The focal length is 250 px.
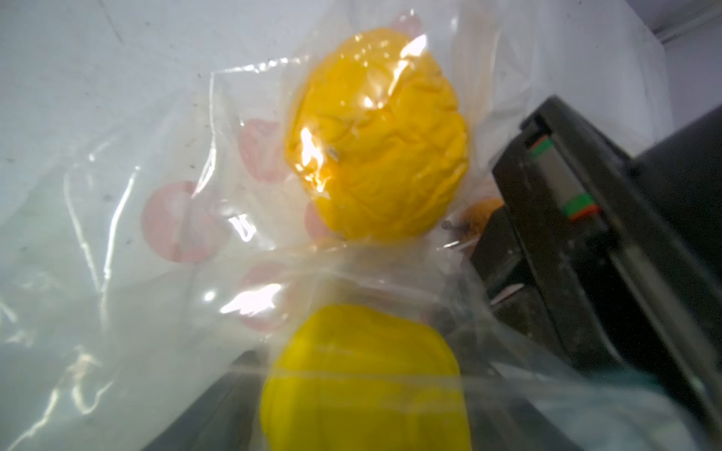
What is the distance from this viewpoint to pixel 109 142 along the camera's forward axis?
0.293 feet

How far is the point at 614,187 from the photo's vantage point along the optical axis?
6.2 centimetres

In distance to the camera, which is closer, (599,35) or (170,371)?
(170,371)

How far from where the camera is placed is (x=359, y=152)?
0.088 metres

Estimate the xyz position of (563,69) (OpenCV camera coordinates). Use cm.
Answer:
(20.3, -13.8, 24.7)

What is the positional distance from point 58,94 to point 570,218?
6.37 inches

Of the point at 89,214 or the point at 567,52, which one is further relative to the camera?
the point at 567,52

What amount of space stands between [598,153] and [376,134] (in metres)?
0.062

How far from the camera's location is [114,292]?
86 mm

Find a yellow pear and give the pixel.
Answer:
[363, 382]

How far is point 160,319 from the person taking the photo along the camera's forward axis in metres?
0.090

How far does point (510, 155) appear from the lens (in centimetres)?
8.7

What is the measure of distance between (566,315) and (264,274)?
100mm

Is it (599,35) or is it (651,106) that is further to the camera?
(651,106)

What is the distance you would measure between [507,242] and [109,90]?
14.6cm

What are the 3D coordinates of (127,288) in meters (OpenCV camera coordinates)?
(-0.079, 0.022, 0.087)

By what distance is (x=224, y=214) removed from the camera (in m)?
0.103

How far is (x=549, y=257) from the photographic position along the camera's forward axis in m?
0.067
